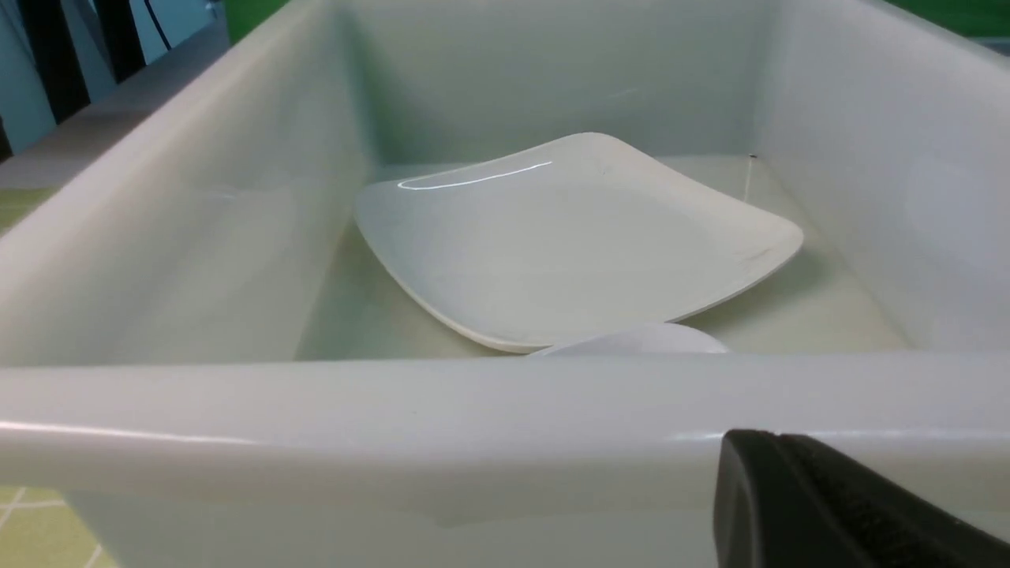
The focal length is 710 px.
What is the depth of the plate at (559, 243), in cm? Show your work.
True span ≈ 24.2 cm
Edges: (393, 278), (741, 202)
Span in pixels = √((741 − 393)² + (278 − 202)²) = 356 px
Distance = focal length × true span ÷ span in pixels = 710 × 24.2 ÷ 356 = 48.3 cm
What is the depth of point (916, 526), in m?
0.09
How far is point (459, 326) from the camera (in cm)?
40.0
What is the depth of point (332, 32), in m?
0.52
